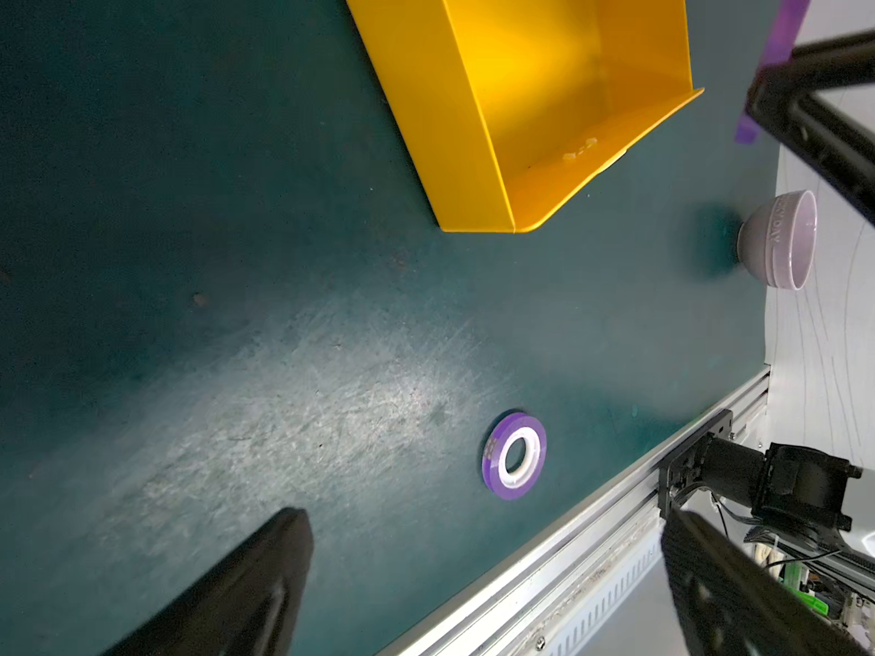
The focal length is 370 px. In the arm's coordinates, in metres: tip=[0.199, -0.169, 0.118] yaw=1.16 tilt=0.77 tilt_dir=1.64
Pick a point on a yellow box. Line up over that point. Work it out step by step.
Yellow box: at (525, 88)
Where the gripper would land: (343, 412)
Gap right in the picture: about 0.111 m
Gap up in the picture: about 0.160 m
Picture right, in the arm's axes = (cos(yaw), sin(yaw)) = (cos(1.16), sin(1.16)) = (0.399, 0.917)
Picture up, in the arm's axes = (-sin(yaw), cos(yaw)) = (-0.917, 0.399)
Move = gap right * picture right + gap up * picture up = 0.111 * (0.399, 0.917) + 0.160 * (-0.917, 0.399) = (-0.102, 0.166) m
New position = tip + move = (0.199, -0.169) + (-0.102, 0.166) = (0.097, -0.003) m
Length of the move = sqrt((-0.102)^2 + 0.166^2) = 0.195 m
Already lined up (within 0.02 m)? 0.195 >= 0.02, so no
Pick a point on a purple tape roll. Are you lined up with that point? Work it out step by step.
Purple tape roll: at (510, 483)
Where the gripper would land: (343, 412)
Gap right in the picture: about 0.105 m
Gap up in the picture: about -0.072 m
Picture right, in the arm's axes = (cos(yaw), sin(yaw)) = (cos(1.16), sin(1.16)) = (0.399, 0.917)
Picture up, in the arm's axes = (-sin(yaw), cos(yaw)) = (-0.917, 0.399)
Move = gap right * picture right + gap up * picture up = 0.105 * (0.399, 0.917) + (-0.072) * (-0.917, 0.399) = (0.108, 0.068) m
New position = tip + move = (0.199, -0.169) + (0.108, 0.068) = (0.307, -0.101) m
Length of the move = sqrt(0.108^2 + 0.068^2) = 0.128 m
Lined up (within 0.02 m)? 0.128 >= 0.02, so no
